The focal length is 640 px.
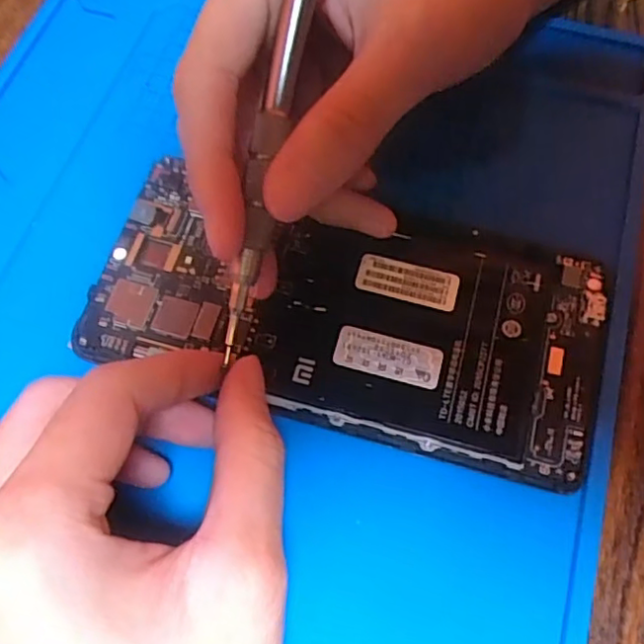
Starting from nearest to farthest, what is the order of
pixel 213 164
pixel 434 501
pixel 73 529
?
pixel 73 529 < pixel 213 164 < pixel 434 501

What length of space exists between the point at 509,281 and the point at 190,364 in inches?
3.92

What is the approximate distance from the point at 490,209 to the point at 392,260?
41mm

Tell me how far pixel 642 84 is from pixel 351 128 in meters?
0.140

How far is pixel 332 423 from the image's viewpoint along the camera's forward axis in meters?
0.178

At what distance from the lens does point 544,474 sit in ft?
0.562

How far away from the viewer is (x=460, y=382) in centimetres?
18.3

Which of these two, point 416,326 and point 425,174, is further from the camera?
point 425,174

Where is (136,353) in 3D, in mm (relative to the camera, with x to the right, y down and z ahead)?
(-53, 9, 184)

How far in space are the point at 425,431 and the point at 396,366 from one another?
0.066 ft

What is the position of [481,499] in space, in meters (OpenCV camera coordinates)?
(0.043, 0.048, 0.174)

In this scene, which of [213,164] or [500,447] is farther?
[500,447]

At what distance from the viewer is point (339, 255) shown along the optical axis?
200 mm

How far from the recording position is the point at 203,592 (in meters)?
0.125

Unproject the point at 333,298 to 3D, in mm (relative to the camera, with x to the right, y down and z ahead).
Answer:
(3, -7, 194)

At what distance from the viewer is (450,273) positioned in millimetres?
197

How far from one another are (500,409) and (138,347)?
0.104 meters

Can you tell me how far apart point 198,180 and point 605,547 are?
0.142 meters

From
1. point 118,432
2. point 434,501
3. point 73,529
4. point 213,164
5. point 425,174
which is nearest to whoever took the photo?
point 73,529

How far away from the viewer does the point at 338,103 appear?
15.2 cm

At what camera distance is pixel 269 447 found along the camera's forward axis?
151mm

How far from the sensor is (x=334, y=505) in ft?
0.567

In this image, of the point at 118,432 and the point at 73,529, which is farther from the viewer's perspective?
the point at 118,432
